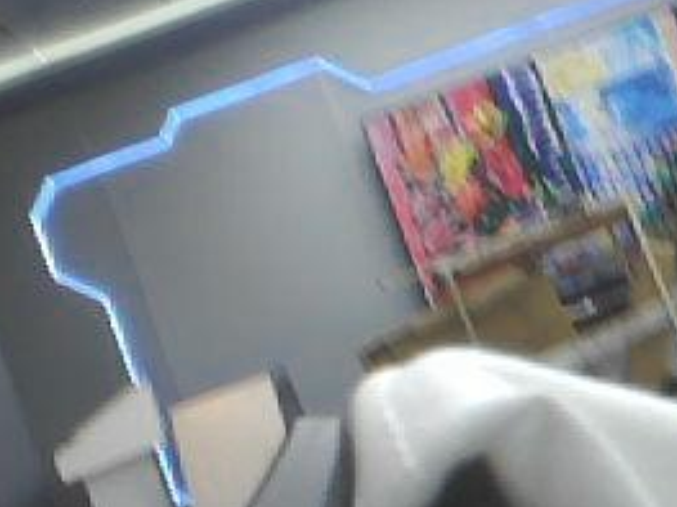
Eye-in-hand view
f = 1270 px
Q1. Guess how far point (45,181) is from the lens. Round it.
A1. 633 cm

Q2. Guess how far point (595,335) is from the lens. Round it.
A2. 461 cm

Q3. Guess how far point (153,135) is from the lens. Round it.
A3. 620 cm

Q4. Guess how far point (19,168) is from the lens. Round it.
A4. 637 cm

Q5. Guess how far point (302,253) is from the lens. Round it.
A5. 598 cm

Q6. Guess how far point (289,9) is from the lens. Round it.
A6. 607 cm

